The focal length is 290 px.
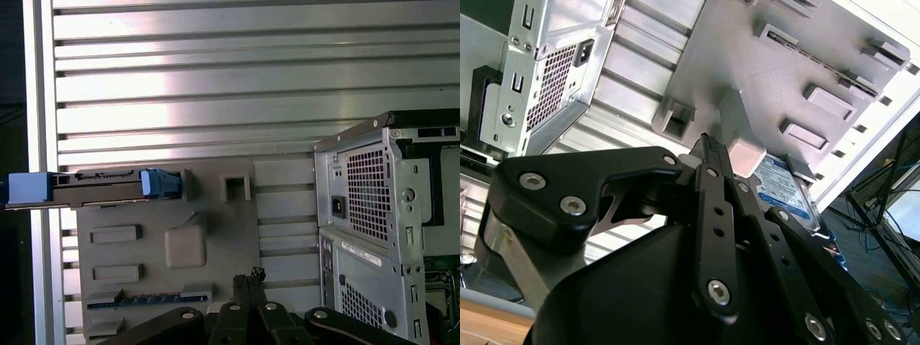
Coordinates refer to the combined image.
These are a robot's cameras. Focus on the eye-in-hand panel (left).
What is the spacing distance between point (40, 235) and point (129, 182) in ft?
0.75

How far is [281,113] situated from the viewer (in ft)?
1.17

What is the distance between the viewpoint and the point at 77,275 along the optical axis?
34.3cm

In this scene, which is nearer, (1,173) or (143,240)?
(143,240)

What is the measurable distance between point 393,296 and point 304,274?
163mm

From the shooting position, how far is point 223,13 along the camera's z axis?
35.7cm

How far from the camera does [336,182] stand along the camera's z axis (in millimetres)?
322

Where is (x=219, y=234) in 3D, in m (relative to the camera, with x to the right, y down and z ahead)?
(-0.013, 0.072, 0.345)

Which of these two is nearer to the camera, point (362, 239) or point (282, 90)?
point (362, 239)

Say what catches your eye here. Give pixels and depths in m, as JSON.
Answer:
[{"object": "disk", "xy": [94, 188], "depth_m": 0.197}]

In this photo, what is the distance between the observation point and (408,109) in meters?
0.36

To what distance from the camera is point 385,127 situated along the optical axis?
19.4cm

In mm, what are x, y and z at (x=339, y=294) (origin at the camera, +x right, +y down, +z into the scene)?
(112, 122, 290)

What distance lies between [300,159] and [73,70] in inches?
12.06

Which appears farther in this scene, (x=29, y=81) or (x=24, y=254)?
(x=24, y=254)

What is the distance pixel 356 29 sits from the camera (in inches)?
14.19

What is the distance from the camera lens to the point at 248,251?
346 millimetres
